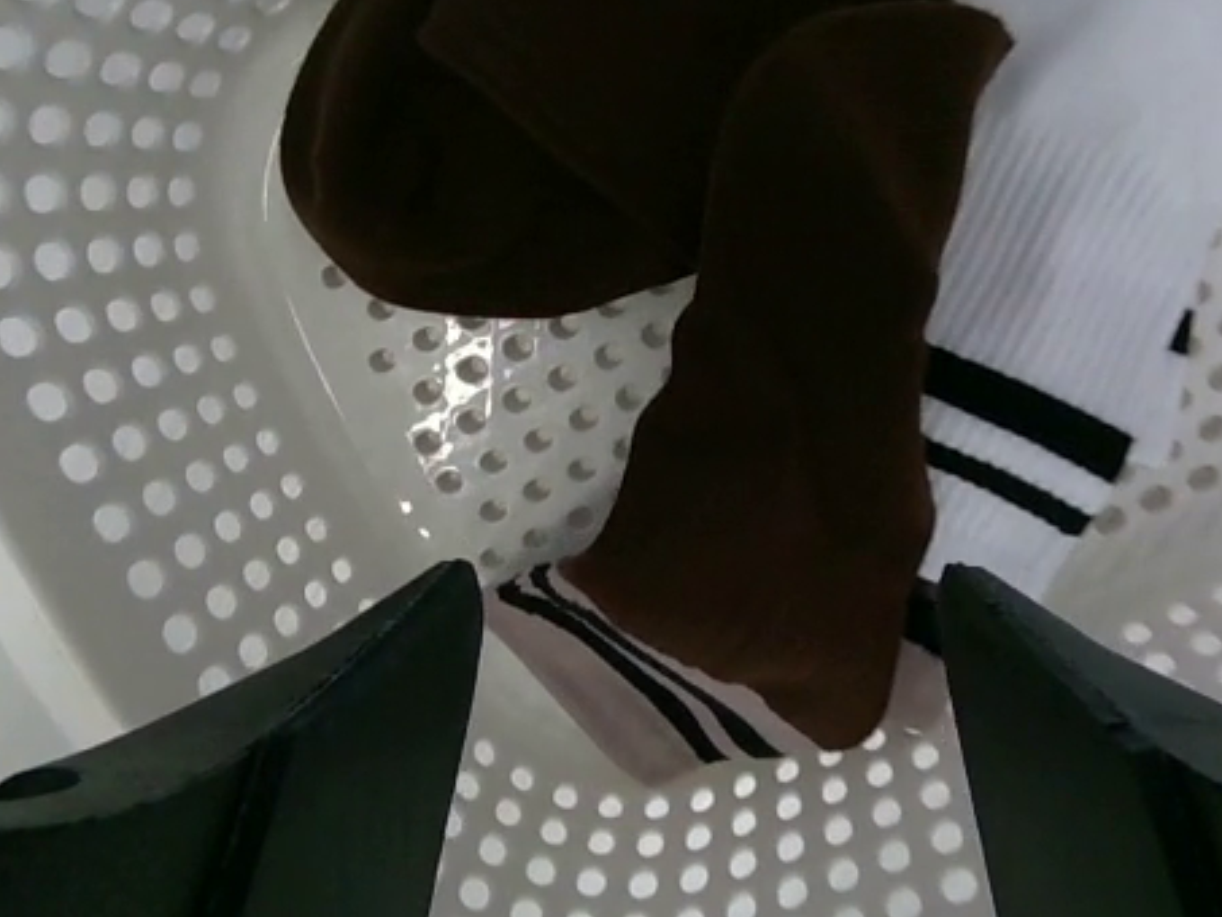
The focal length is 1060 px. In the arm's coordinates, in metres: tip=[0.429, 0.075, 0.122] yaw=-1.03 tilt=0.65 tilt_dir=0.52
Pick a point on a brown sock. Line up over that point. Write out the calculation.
Brown sock: pixel (513, 95)
Going straight down, the gripper lands at: (714, 511)
Error right in the image ≈ -0.037 m
Error up in the image ≈ 0.074 m
Image right, in the arm's axes = (cos(yaw), sin(yaw)) = (cos(-1.03), sin(-1.03)) = (0.515, -0.857)
Image up, in the arm's axes = (-sin(yaw), cos(yaw)) = (0.857, 0.515)
Move = error right * image right + error up * image up = -0.037 * (0.515, -0.857) + 0.074 * (0.857, 0.515) = (0.044, 0.070) m
Target = tip + move = (0.429, 0.075) + (0.044, 0.070) = (0.473, 0.145) m
Distance to move = sqrt(0.044^2 + 0.070^2) = 0.083 m
Lined up before the move (within 0.02 m)? 0.083 >= 0.02, so no
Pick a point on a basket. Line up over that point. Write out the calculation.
Basket: pixel (171, 449)
Going straight down, the gripper lands at: (714, 511)
Error right in the image ≈ -0.106 m
Error up in the image ≈ 0.008 m
Image right, in the arm's axes = (cos(yaw), sin(yaw)) = (cos(-1.03), sin(-1.03)) = (0.515, -0.857)
Image up, in the arm's axes = (-sin(yaw), cos(yaw)) = (0.857, 0.515)
Move = error right * image right + error up * image up = -0.106 * (0.515, -0.857) + 0.008 * (0.857, 0.515) = (-0.048, 0.095) m
Target = tip + move = (0.429, 0.075) + (-0.048, 0.095) = (0.381, 0.170) m
Distance to move = sqrt((-0.048)^2 + 0.095^2) = 0.106 m
Lined up before the move (within 0.02 m)? 0.106 >= 0.02, so no
